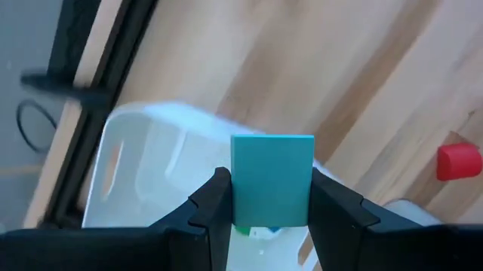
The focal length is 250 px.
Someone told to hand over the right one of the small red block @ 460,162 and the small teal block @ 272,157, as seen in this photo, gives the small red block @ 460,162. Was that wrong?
no
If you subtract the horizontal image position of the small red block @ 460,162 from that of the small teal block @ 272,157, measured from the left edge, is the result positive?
no
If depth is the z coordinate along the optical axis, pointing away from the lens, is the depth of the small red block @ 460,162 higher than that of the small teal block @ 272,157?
yes
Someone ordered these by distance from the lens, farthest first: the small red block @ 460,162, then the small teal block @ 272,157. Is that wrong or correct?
correct
